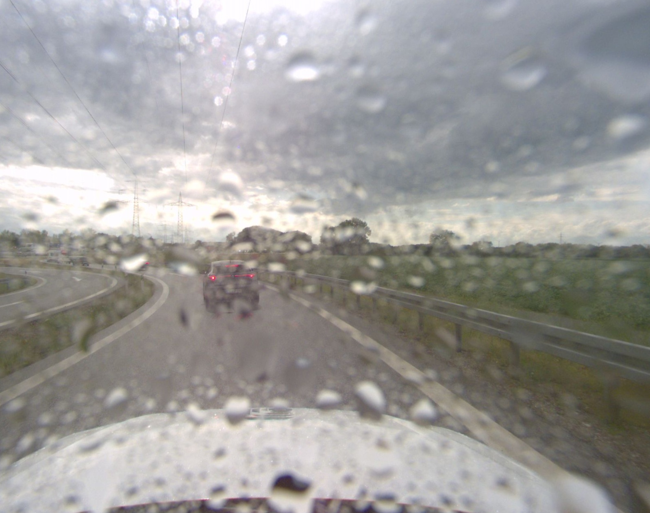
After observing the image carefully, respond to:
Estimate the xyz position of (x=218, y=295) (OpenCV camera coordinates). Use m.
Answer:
(-3.22, 1.17, 11.47)

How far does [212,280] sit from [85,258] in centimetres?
5001

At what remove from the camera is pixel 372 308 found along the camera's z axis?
10.5 m

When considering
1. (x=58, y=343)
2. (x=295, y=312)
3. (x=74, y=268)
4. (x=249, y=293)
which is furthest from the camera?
(x=74, y=268)

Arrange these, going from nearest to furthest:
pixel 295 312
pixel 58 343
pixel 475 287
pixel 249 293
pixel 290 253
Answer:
pixel 58 343 → pixel 295 312 → pixel 249 293 → pixel 290 253 → pixel 475 287

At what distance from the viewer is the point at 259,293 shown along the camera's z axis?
39.0 feet

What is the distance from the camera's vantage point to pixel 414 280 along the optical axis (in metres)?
34.8

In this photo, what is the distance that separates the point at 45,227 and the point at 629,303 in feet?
192

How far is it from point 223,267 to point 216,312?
4.46 feet

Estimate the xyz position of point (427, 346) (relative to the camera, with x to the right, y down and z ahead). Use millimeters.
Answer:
(1594, 1443, 6747)

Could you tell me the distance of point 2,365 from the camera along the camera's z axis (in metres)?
5.19

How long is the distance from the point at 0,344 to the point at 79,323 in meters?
2.74

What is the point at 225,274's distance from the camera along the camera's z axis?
1161cm

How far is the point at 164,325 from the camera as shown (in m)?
9.28

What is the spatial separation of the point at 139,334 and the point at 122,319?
2.91m

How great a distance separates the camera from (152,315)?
1065cm

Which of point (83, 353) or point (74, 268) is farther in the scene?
point (74, 268)

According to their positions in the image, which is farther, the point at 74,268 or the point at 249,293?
the point at 74,268

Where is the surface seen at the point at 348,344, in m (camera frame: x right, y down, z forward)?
(0.35, 1.47, 6.80)

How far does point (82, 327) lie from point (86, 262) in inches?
2287

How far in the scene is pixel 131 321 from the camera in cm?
972

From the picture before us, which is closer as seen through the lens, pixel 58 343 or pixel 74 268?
pixel 58 343

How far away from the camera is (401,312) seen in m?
10.3
